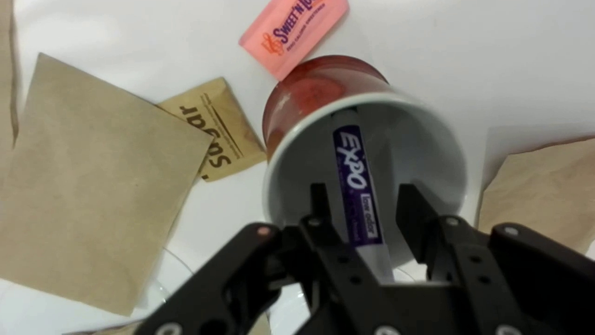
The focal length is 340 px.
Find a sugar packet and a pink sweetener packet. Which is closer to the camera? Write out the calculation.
Sugar packet: pixel (218, 130), depth ≈ 22.1 cm
Pink sweetener packet: pixel (292, 37), depth ≈ 19.3 cm
Depths: 19.3 < 22.1
Closer: pink sweetener packet
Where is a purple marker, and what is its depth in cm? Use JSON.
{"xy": [357, 181], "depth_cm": 17.0}
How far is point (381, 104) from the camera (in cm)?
21.1
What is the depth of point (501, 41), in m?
0.213
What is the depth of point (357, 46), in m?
0.206
